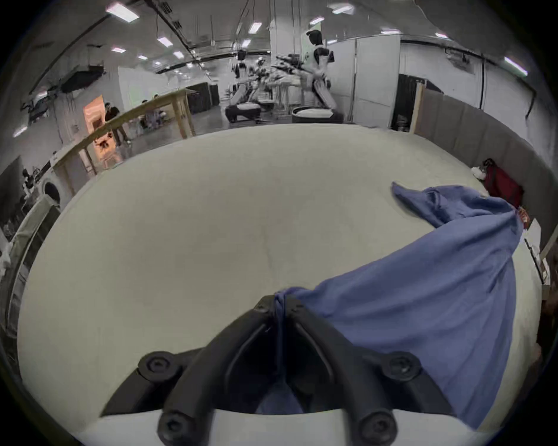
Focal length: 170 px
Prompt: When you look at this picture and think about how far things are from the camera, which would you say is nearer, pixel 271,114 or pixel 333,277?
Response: pixel 333,277

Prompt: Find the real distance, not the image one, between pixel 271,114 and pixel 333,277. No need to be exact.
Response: 402 centimetres

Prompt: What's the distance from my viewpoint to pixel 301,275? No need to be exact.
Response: 15 centimetres

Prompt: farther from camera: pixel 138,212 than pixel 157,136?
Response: no

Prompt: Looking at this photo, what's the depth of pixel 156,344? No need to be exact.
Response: 9 centimetres

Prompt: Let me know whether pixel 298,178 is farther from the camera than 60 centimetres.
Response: no

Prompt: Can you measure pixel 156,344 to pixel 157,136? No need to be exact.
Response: 521 centimetres

